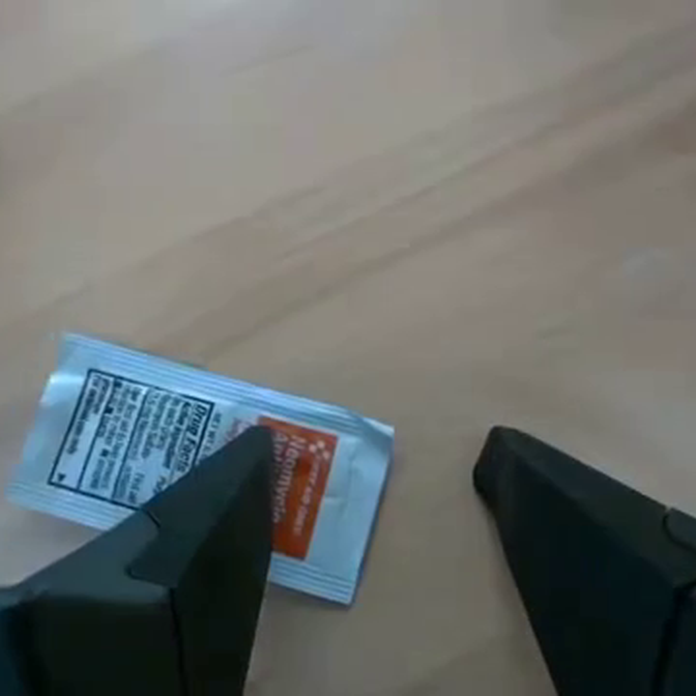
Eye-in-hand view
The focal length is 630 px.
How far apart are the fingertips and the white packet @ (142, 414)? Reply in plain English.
The distance separating the white packet @ (142, 414) from the fingertips is 4.4 centimetres.
